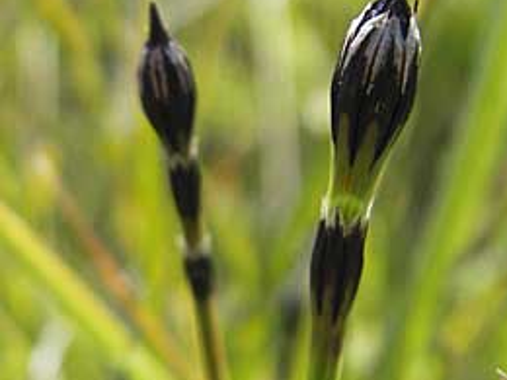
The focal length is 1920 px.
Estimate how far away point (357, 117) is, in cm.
10.9
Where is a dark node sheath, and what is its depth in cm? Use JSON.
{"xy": [336, 267], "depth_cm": 11.7}
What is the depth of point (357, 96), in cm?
10.9
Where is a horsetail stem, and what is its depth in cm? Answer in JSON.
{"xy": [197, 267], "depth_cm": 14.4}
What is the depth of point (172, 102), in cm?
13.0
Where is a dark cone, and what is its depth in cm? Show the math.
Position in the image: (166, 86)
Opposite edges: (153, 2), (180, 156)
Apparent size = √((180 − 153)² + (156 − 2)²) = 156 px
True size ≈ 1.1 cm
Depth = focal length × true size ÷ apparent size = 1920 × 1.1 ÷ 156 = 13.5 cm
